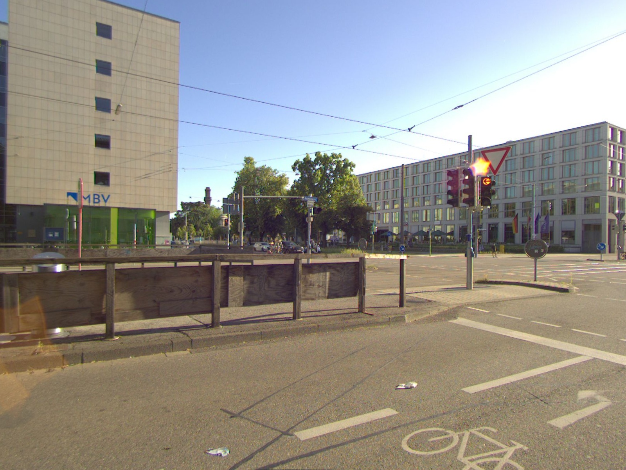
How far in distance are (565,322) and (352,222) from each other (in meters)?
53.6

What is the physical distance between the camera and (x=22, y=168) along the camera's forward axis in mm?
31559

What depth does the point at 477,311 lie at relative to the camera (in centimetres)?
810

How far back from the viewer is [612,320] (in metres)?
7.50

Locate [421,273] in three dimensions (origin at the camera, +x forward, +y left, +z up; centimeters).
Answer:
(1652, -456, -157)

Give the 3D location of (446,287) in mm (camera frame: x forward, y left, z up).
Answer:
(11153, -3774, -1436)

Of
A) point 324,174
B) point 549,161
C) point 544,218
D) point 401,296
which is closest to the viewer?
point 401,296

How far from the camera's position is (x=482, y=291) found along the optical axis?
1067 centimetres

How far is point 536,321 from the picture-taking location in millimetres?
7313

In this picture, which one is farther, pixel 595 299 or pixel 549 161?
pixel 549 161

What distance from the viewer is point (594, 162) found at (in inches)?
2905

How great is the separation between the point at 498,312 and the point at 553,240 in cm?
8349

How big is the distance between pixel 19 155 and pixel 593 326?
3937 cm

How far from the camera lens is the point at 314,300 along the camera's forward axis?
8.31 m

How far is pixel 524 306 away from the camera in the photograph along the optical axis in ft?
29.2

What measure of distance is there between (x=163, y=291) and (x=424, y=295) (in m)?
6.61

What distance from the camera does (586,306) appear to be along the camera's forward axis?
8.99 m

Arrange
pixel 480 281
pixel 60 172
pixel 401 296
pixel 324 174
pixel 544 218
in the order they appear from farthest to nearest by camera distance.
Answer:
pixel 544 218 > pixel 324 174 > pixel 60 172 > pixel 480 281 > pixel 401 296

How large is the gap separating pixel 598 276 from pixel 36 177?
129 feet

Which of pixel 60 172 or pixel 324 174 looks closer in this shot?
pixel 60 172

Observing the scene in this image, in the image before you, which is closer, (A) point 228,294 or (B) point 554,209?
(A) point 228,294

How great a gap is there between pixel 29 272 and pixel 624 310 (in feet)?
36.4

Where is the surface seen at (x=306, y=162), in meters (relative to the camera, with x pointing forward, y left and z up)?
(64.91, 1.24, 11.70)
